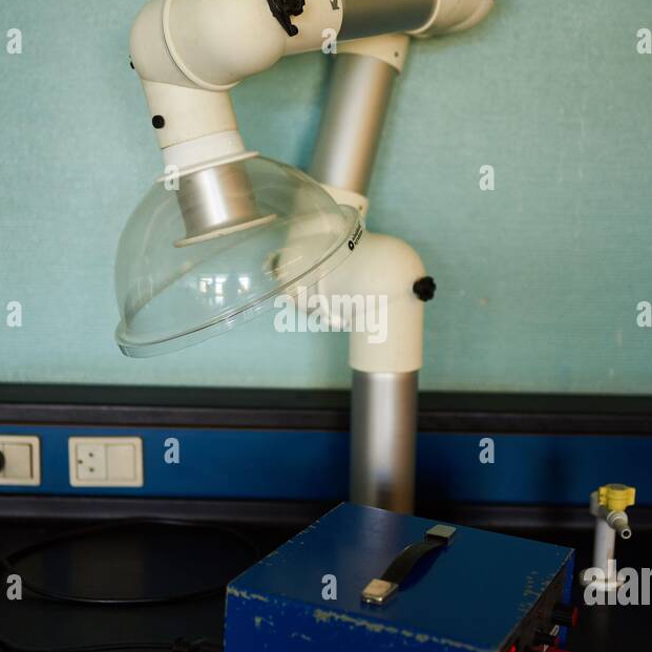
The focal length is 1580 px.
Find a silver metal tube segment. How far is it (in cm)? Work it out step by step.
Position in the image: (383, 440)
Edges: (383, 374), (383, 508)
Span in the image = 508 - 374 = 134 px
Real span ≈ 14.7 cm
Depth = focal length × real span / span in the image = 1580 × 14.7 / 134 = 173.3 cm
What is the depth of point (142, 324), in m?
1.44
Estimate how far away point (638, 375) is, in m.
1.96
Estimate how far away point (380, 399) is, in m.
1.70
